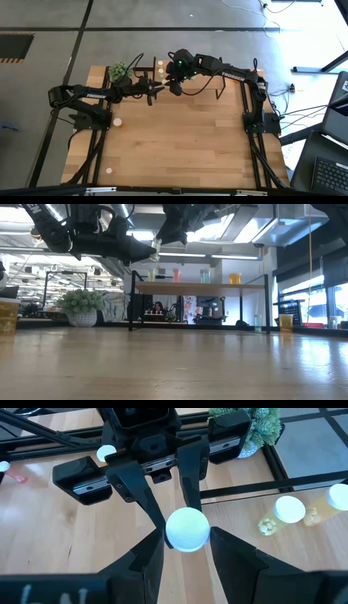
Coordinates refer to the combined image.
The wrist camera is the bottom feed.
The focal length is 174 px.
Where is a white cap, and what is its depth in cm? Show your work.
Location: (187, 529)
Endpoints: (187, 507), (187, 551)
Size in pixels = 551 - 507 = 44 px
True size ~ 2.7 cm
Distance = focal length * true size / size in pixels = 174 * 2.7 / 44 = 10.7 cm
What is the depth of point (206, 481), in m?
0.428
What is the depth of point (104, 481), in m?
0.186
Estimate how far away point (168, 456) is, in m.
0.181
